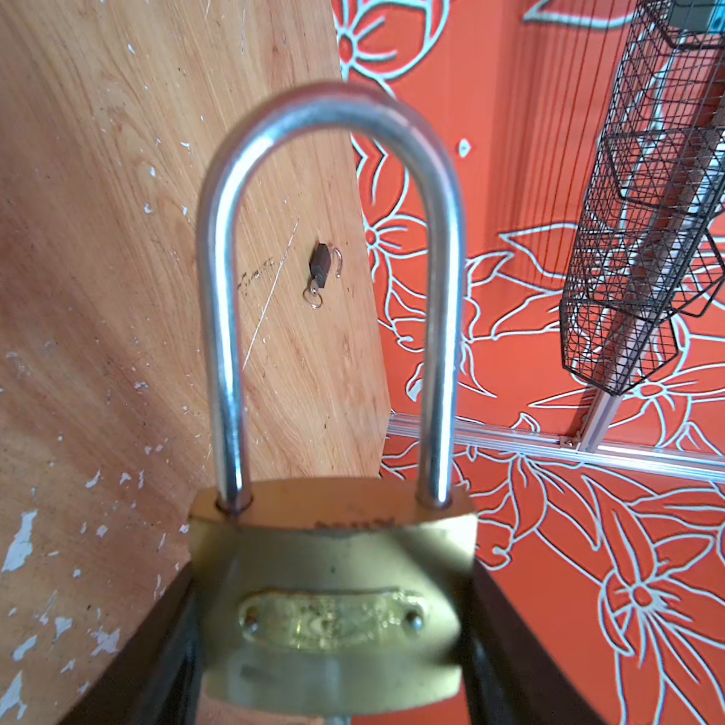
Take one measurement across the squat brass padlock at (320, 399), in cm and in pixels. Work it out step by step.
Real span ≈ 5.0 cm
Endpoints: (211, 399), (455, 399)
Apparent span = 455 - 211 = 244 px
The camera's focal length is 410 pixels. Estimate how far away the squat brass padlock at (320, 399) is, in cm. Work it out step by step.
Distance from the camera = focal length × real span / apparent span = 410 × 5.0 / 244 = 8.4 cm
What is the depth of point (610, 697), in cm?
59.8
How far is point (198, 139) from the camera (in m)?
0.232
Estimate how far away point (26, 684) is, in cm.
15.7
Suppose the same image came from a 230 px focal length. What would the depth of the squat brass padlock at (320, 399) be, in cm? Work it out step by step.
Distance from the camera = focal length × real span / apparent span = 230 × 5.0 / 244 = 4.7 cm
